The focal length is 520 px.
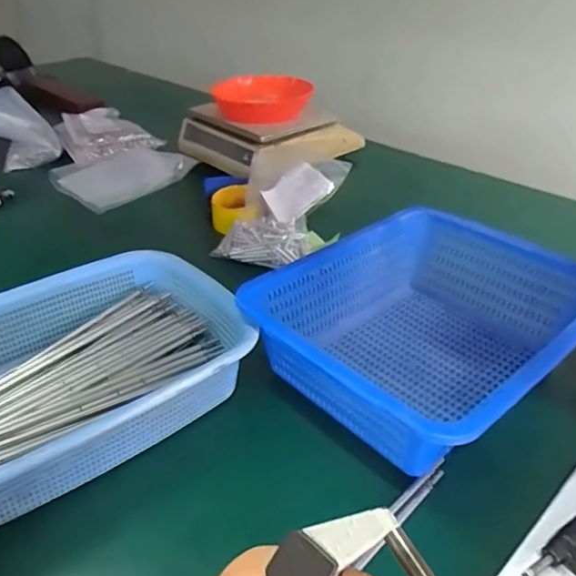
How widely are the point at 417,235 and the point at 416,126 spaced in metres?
1.109

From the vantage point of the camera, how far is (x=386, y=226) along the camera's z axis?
0.692m

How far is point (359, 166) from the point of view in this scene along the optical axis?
1.172 meters

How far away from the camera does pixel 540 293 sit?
2.111ft

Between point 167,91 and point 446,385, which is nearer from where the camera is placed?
point 446,385

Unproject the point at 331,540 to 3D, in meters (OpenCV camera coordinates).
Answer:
(0.013, 0.078, 0.164)

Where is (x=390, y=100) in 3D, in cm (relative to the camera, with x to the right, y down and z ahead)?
(32.6, -60.4, 172.3)

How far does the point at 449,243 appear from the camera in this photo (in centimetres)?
70.3

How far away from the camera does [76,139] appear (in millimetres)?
1031

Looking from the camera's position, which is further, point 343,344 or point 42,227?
point 42,227

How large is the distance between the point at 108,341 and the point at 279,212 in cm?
41.0

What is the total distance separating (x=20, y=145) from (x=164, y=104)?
720mm

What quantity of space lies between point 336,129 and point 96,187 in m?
0.484

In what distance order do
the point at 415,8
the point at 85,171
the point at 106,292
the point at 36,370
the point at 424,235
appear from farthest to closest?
1. the point at 415,8
2. the point at 85,171
3. the point at 424,235
4. the point at 106,292
5. the point at 36,370

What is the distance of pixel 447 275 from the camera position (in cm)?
69.9

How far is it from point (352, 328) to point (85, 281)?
0.335 metres

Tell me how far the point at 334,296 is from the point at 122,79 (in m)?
1.203

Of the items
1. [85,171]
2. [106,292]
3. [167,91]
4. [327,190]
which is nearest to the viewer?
[106,292]

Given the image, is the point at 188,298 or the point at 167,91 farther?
the point at 167,91

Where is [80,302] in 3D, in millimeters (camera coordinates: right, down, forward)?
(-247, 17, 600)

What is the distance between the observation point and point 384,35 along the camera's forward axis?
1.991 metres

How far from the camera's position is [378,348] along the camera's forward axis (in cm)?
65.2

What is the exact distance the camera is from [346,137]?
3.599 feet
